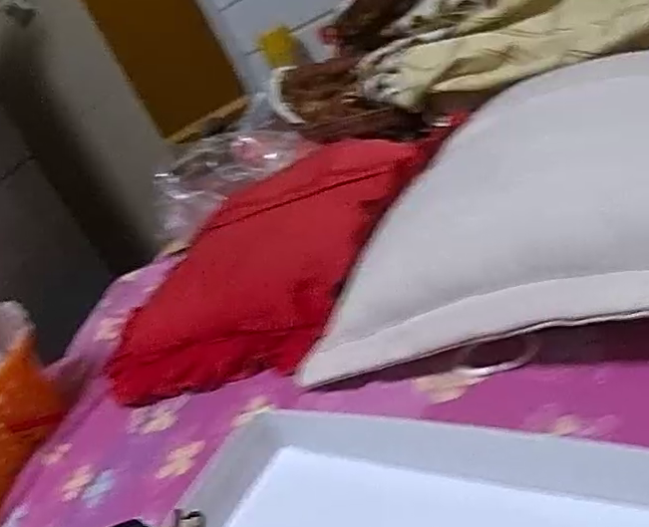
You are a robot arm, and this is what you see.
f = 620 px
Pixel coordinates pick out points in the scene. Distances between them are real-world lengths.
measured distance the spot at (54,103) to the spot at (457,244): 1711 millimetres
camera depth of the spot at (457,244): 357 millimetres
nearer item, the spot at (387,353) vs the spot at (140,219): The spot at (387,353)
